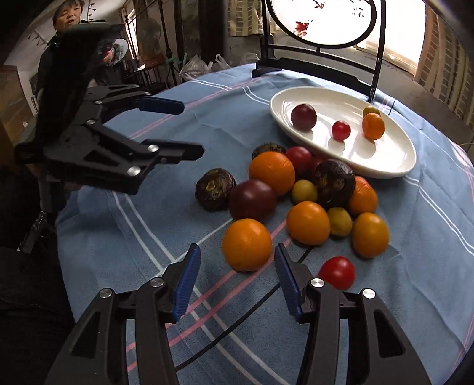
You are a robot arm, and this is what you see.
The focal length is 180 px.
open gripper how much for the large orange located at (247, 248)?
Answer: roughly 3.7 cm
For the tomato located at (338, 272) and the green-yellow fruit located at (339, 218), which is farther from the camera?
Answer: The green-yellow fruit sits farther back.
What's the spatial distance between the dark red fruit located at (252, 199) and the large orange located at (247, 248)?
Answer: The distance is about 4.0 cm.
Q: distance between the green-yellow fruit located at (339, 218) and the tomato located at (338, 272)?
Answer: 5.0 cm or so.
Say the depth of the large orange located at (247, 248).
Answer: Estimated at 12.3 cm.
